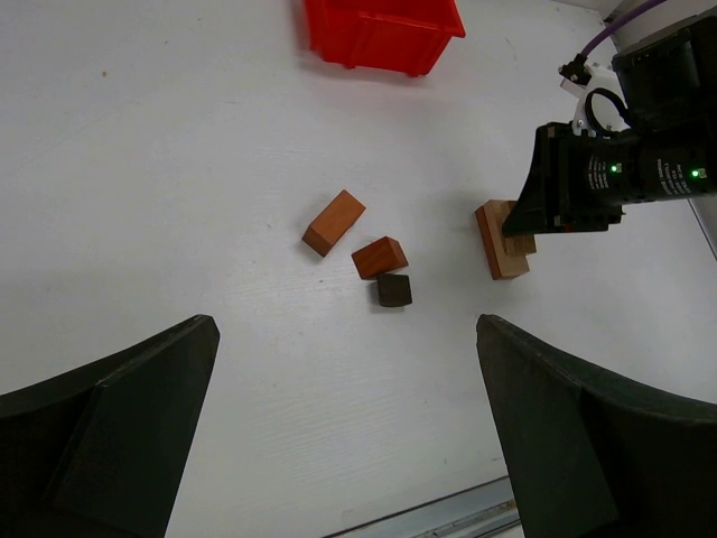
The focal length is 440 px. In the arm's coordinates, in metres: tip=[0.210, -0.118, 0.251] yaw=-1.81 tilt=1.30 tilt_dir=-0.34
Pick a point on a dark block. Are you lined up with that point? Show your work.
Dark block: pixel (394, 286)
Going straight down, the gripper lands at: (256, 402)
Offset right in the picture ~ 0.122 m
Offset up in the picture ~ 0.113 m
Picture right, in the arm's axes = (cos(yaw), sin(yaw)) = (cos(-1.81), sin(-1.81)) = (-0.237, -0.972)
Picture up, in the arm's axes = (-sin(yaw), cos(yaw)) = (0.972, -0.237)
Move = offset right * picture right + offset up * picture up = 0.122 * (-0.237, -0.972) + 0.113 * (0.972, -0.237) = (0.081, -0.145) m
Goal = tip + move = (0.210, -0.118) + (0.081, -0.145) = (0.291, -0.263) m
Length of the move = sqrt(0.081**2 + (-0.145)**2) = 0.166 m
Lined up (within 0.02 m)? 0.166 >= 0.02, so no
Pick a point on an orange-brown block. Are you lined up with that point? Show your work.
Orange-brown block: pixel (342, 213)
Going straight down, the gripper lands at: (256, 402)
Offset right in the picture ~ 0.062 m
Offset up in the picture ~ 0.176 m
Picture right, in the arm's axes = (cos(yaw), sin(yaw)) = (cos(-1.81), sin(-1.81)) = (-0.237, -0.972)
Picture up, in the arm's axes = (-sin(yaw), cos(yaw)) = (0.972, -0.237)
Move = offset right * picture right + offset up * picture up = 0.062 * (-0.237, -0.972) + 0.176 * (0.972, -0.237) = (0.156, -0.102) m
Goal = tip + move = (0.210, -0.118) + (0.156, -0.102) = (0.366, -0.220) m
Length of the move = sqrt(0.156**2 + (-0.102)**2) = 0.186 m
Lined up (within 0.02 m)? 0.186 >= 0.02, so no
